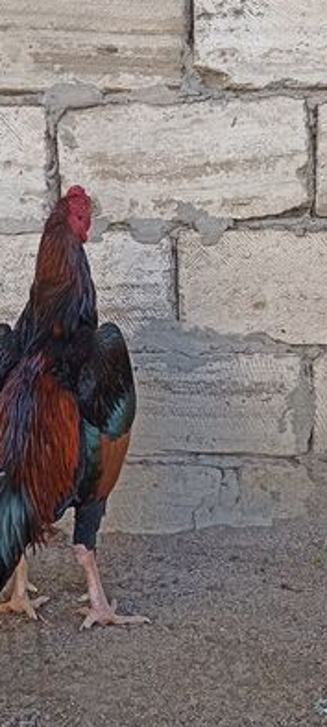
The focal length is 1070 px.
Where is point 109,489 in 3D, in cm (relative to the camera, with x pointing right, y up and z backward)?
(-16, -37, -320)

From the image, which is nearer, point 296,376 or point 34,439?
point 34,439

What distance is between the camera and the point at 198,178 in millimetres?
3523

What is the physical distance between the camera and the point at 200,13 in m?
3.41

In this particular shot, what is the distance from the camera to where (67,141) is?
139 inches

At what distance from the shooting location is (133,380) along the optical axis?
134 inches

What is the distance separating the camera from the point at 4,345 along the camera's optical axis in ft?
10.4

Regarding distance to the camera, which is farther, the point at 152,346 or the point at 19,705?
the point at 152,346

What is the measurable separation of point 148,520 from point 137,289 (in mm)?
830

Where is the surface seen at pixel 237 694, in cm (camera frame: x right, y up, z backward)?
(19, -86, -282)

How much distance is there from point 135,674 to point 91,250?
141 centimetres

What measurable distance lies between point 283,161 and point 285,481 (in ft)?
3.55

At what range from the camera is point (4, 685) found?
2869mm

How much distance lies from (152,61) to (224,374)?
3.46 ft

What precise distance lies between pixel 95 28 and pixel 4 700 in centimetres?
208

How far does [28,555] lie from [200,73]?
1.72m

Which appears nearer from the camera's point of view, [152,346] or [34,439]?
[34,439]

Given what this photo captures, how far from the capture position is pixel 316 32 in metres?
3.38

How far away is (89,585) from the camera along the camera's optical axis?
10.6 ft

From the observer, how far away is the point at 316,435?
367cm

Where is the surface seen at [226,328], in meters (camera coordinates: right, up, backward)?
(0.21, 0.12, -3.62)
